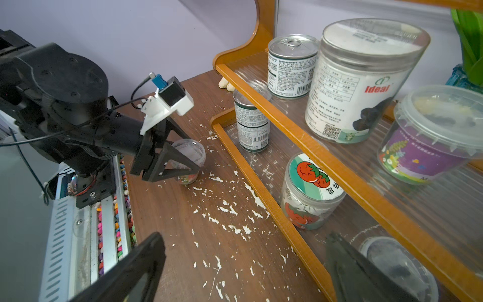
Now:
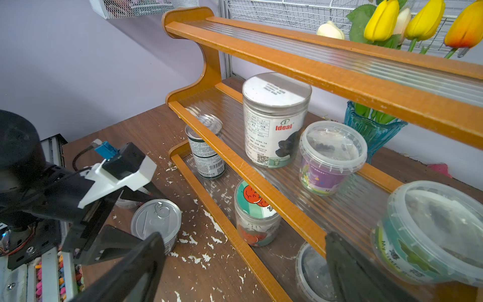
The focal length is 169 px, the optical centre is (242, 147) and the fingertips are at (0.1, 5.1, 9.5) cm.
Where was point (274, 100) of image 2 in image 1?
[373, 48]
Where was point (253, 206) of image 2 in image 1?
[308, 186]
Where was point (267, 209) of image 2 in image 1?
[326, 191]
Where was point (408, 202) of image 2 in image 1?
out of view
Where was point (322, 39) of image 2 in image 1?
out of view
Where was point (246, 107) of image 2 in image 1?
[324, 61]
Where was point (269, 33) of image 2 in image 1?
out of view
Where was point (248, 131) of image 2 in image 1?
[320, 94]
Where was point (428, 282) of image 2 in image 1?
out of view
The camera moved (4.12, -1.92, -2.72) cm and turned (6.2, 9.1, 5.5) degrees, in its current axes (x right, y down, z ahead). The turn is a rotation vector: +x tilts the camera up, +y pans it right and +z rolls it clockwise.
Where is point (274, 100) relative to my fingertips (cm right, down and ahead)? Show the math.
Same point in image 1: (373, 48)
Lens distortion: small
Corrected for the turn = (373, 48) rotated by (-6.2, -9.1, -5.5) degrees = (321, 70)
Disparity in x = 321 - 274 = 47 px
Pixels from centre = 321 - 242 = 79 px
Depth = (focal length · move right - pixels from centre · move ahead) / disparity = (169 · 4.12 - 79 · (-2.72)) / 47 = (696.28 - (-214.88)) / 47 = 911.16 / 47 = 19.4 cm
Right of the camera ≈ 3.7 cm
Down from the camera ≈ -5.0 cm
Offset = (right, down, depth) - fingertips = (3.7, -5.0, 19.4) - (0.1, 5.1, 9.5) = (3.6, -10.1, 9.9) cm
Would the fingertips close on that exact spot? no
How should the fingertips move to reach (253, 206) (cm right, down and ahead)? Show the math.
Same point in image 1: (308, 186)
Lens distortion: small
Corrected for the turn = (308, 186) rotated by (-6.2, -9.1, -5.5) degrees = (284, 198)
Disparity in x = 284 - 253 = 31 px
Pixels from centre = 284 - 242 = 42 px
Depth = (focal length · move right - pixels from centre · move ahead) / disparity = (169 · 4.12 - 42 · (-2.72)) / 31 = (696.28 - (-114.24)) / 31 = 810.52 / 31 = 26.1 cm
Right of the camera ≈ 1.7 cm
Down from the camera ≈ 8.6 cm
Offset = (right, down, depth) - fingertips = (1.7, 8.6, 26.1) - (0.1, 5.1, 9.5) = (1.6, 3.5, 16.6) cm
Would the fingertips close on that exact spot? no
